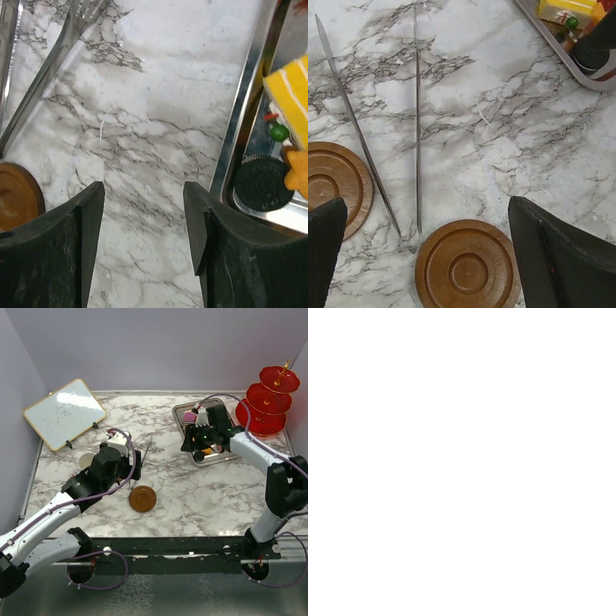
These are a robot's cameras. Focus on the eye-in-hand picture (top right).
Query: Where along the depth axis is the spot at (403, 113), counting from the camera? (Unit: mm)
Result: It's 352 mm away.
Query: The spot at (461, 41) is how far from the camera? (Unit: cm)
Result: Roughly 38.9 cm.
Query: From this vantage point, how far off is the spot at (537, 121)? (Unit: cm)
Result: Roughly 37.9 cm.
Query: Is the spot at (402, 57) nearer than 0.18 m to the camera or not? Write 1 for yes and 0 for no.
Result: 0
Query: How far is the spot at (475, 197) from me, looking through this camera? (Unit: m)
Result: I'd say 0.341 m.
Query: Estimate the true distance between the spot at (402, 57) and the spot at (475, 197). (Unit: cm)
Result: The distance is about 18.6 cm.
